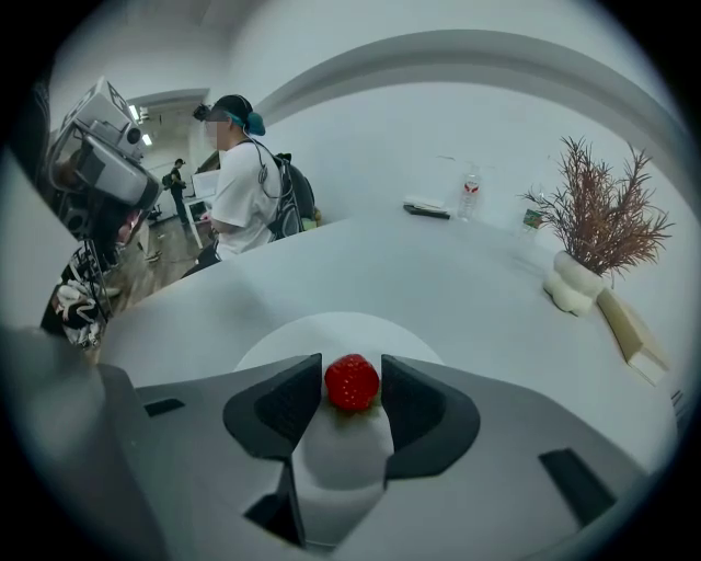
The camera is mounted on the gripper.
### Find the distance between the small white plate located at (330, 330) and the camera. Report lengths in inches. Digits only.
5.2

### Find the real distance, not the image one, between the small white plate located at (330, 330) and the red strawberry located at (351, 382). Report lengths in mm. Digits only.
46

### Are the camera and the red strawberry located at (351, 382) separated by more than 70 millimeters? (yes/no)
yes

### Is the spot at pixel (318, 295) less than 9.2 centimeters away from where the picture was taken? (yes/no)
no

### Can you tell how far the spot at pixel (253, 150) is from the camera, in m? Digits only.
0.498

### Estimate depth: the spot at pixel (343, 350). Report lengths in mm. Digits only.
119

